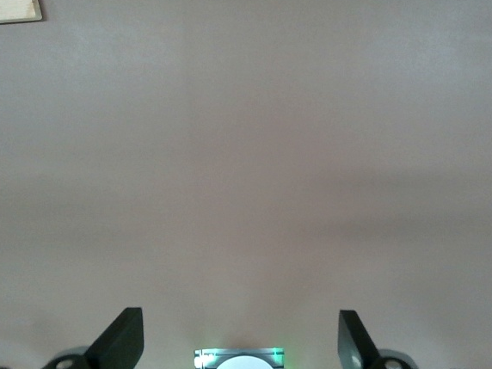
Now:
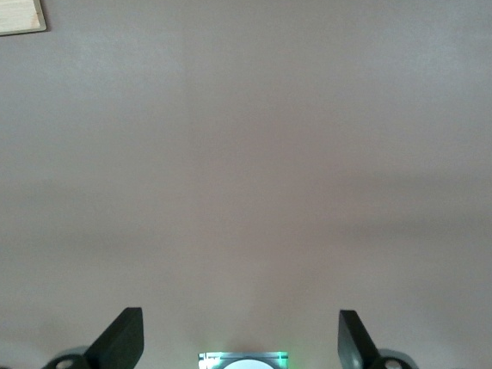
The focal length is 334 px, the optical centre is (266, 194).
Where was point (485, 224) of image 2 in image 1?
[479, 223]
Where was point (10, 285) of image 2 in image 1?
[1, 281]
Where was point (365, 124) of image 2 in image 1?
[364, 122]
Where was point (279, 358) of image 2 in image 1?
[275, 354]
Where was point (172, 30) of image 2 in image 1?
[173, 23]
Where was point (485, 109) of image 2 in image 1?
[481, 109]
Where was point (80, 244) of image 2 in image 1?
[74, 240]
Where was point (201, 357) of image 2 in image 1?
[197, 354]
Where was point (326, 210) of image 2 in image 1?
[324, 207]
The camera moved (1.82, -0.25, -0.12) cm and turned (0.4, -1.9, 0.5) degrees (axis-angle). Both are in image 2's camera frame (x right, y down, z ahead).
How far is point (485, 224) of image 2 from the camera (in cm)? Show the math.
Match in image 1: (479, 223)
Lens distortion: small
With the camera's turn undone = (479, 223) rotated by (-0.4, 1.9, -0.5) degrees = (495, 224)
Parallax in x = 495 − 485 = 10 px
Pixels from centre = 495 − 266 = 229 px
Depth = (focal length × move right − pixels from centre × move ahead) / parallax = (334 × 1.82 − 229 × (-0.12)) / 10 = (607.88 − (-27.48)) / 10 = 635.36 / 10 = 63.5 cm
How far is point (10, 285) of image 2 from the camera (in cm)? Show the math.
Match in image 1: (1, 281)
Lens distortion: small
With the camera's turn undone = (1, 281) rotated by (-0.4, 1.9, -0.5) degrees = (19, 283)
Parallax in x = 19 − 10 = 9 px, too small to triangulate
Estimated depth ≈ 67.8 cm
